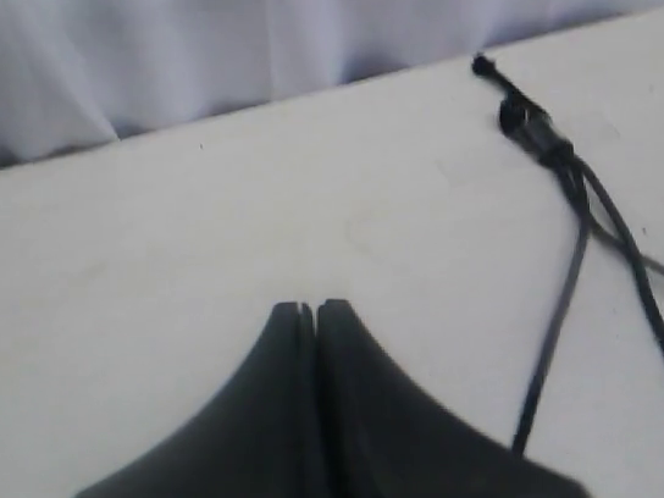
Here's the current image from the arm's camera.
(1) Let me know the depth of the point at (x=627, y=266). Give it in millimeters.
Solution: about 410 millimetres
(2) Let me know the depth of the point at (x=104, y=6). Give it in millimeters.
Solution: about 397 millimetres
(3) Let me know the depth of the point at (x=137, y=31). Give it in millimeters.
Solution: about 420 millimetres
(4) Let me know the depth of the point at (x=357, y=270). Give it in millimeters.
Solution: about 419 millimetres
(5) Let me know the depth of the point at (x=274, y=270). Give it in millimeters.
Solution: about 421 millimetres
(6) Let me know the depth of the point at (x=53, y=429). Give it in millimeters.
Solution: about 365 millimetres
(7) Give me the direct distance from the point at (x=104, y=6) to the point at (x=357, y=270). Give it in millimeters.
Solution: about 249 millimetres
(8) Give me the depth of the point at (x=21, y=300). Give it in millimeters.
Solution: about 414 millimetres
